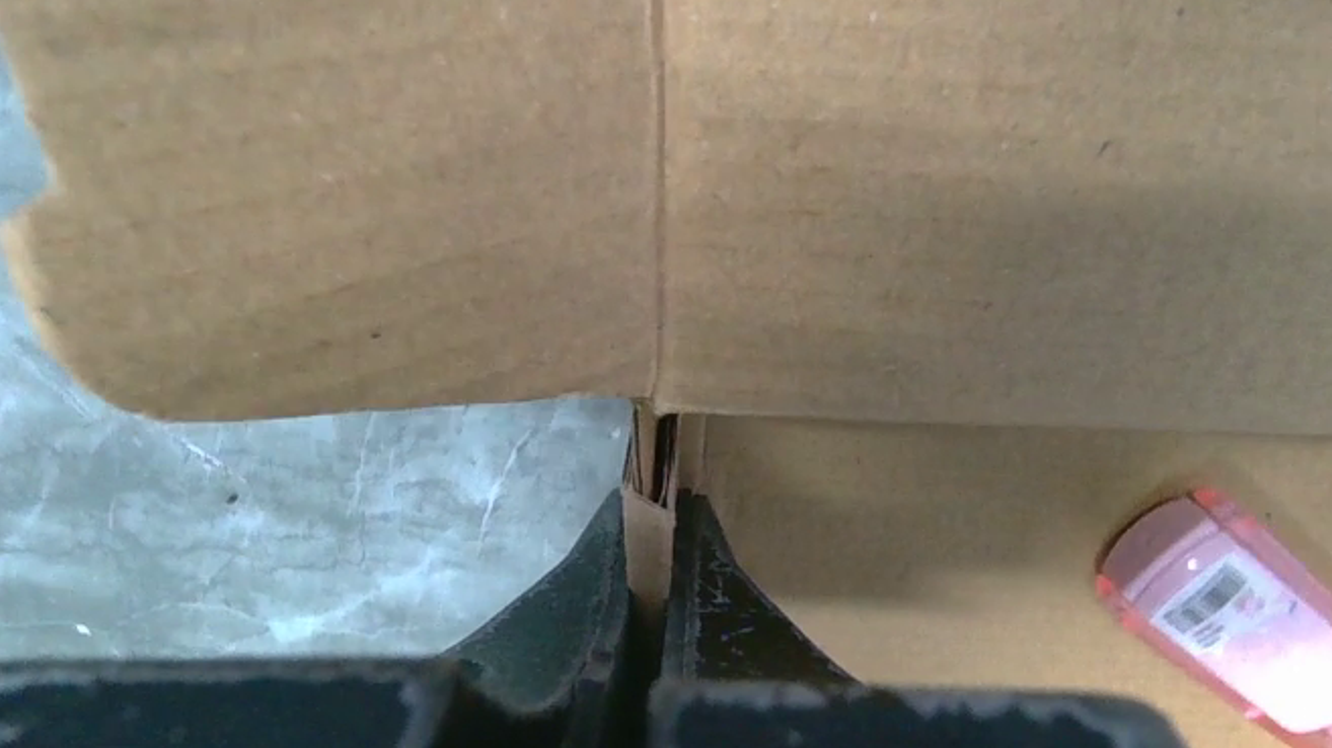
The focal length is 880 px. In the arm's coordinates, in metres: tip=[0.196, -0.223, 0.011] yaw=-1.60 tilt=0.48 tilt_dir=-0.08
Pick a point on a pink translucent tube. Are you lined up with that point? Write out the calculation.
Pink translucent tube: pixel (1209, 590)
Going straight down, the gripper lands at: (667, 500)
Error right in the image ≈ 0.086 m
Error up in the image ≈ -0.005 m
Image right, in the arm's axes = (cos(yaw), sin(yaw)) = (cos(-1.60), sin(-1.60)) = (-0.029, -1.000)
Image up, in the arm's axes = (-sin(yaw), cos(yaw)) = (1.000, -0.029)
Move = error right × image right + error up × image up = 0.086 × (-0.029, -1.000) + (-0.005) × (1.000, -0.029) = (-0.007, -0.086) m
Goal = tip + move = (0.196, -0.223) + (-0.007, -0.086) = (0.189, -0.309) m
Length of the move = √((-0.007)² + (-0.086)²) = 0.086 m
Lined up (within 0.02 m)? 0.086 ≥ 0.02, so no
